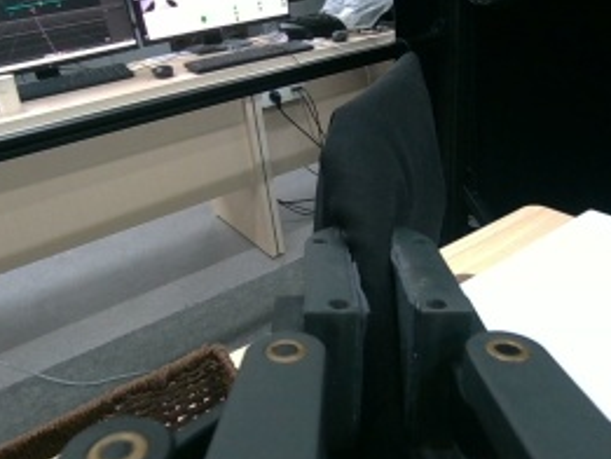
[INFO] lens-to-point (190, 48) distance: 6.5 ft.
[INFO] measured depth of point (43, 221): 4.9 ft.
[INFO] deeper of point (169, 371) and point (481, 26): Point (481, 26).
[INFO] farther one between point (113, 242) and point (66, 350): Point (113, 242).
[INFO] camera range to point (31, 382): 5.0 ft.
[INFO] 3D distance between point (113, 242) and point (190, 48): 3.0 ft.
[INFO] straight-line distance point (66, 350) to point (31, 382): 0.5 ft.
